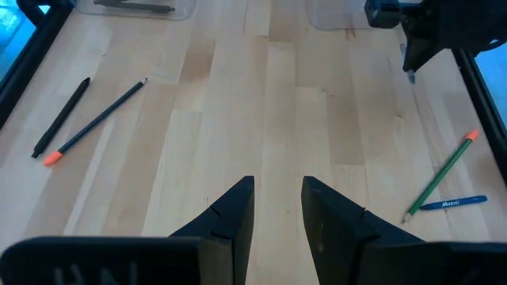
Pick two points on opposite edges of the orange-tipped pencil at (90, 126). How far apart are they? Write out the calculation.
Physical span ≈ 18.0 cm
Opposite edges: (44, 165), (145, 82)
Apparent span = √((145 − 44)² + (165 − 82)²) = 131 px
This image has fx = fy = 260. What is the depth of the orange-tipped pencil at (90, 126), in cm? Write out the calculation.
Depth = focal length × physical span ÷ apparent span = 260 × 18.0 ÷ 131 = 35.7 cm
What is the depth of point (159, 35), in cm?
46.6
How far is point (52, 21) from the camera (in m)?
0.463
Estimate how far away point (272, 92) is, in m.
0.409
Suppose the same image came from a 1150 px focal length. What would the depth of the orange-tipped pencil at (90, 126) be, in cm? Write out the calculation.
Depth = focal length × physical span ÷ apparent span = 1150 × 18.0 ÷ 131 = 158.0 cm
